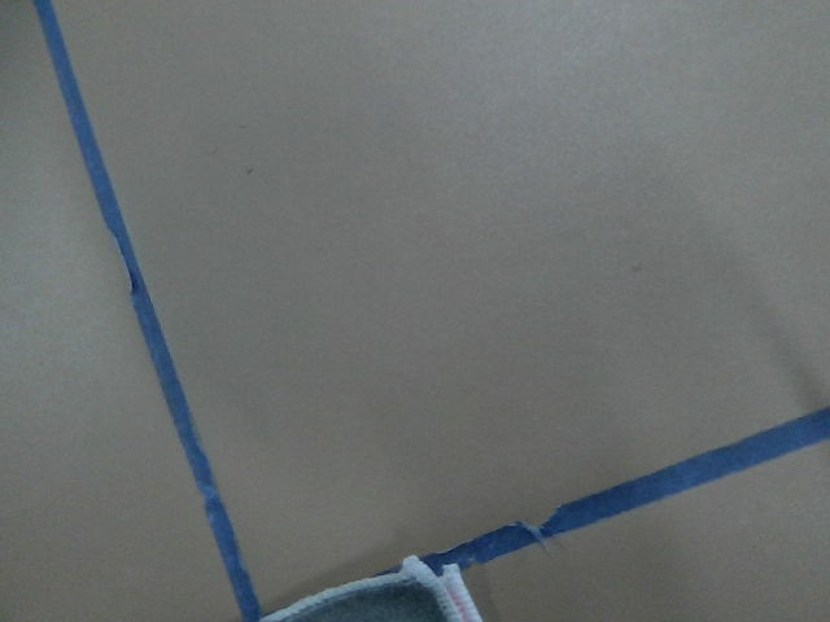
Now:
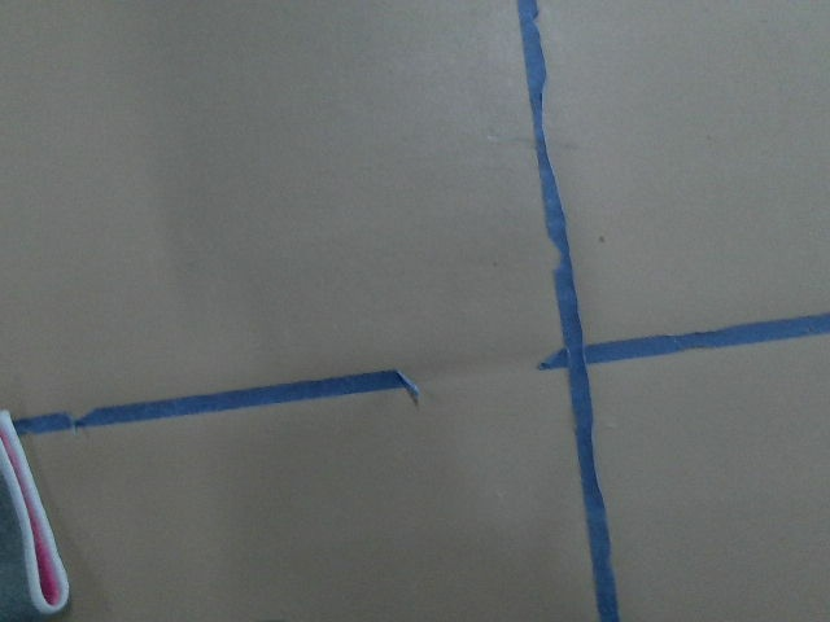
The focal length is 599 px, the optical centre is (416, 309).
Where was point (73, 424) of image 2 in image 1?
[536, 535]
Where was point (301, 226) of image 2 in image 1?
[787, 169]
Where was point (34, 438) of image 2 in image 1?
[483, 568]
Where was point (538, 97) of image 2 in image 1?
out of view
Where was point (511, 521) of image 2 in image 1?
out of view
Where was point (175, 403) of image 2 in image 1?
[680, 471]
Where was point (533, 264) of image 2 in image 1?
out of view
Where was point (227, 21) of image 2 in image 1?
out of view
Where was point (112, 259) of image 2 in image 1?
[518, 299]
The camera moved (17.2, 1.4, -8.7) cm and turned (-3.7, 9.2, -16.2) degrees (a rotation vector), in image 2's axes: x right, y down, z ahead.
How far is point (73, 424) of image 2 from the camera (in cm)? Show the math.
In image 1: (536, 535)
Lens distortion: small
Without the rotation = (536, 535) rotated by (3.7, -9.2, 16.2) degrees = (378, 500)
Disparity in x = 378 - 73 = 305 px
Pixels from centre = 378 - 416 = -38 px
Depth = (focal length * move right - pixels from centre * move ahead) / disparity = (599 * 17.2 - (-38) * (-8.7)) / 305 = (10302.8 - 330.6) / 305 = 9972.2 / 305 = 32.7 cm
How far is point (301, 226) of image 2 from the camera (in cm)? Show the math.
In image 1: (787, 169)
Lens distortion: small
Without the rotation = (787, 169) rotated by (3.7, -9.2, 16.2) degrees = (696, 231)
Disparity in x = 696 - 301 = 395 px
Pixels from centre = 696 - 416 = 280 px
Depth = (focal length * move right - pixels from centre * move ahead) / disparity = (599 * 17.2 - 280 * (-8.7)) / 395 = (10302.8 - (-2436)) / 395 = 12738.8 / 395 = 32.3 cm
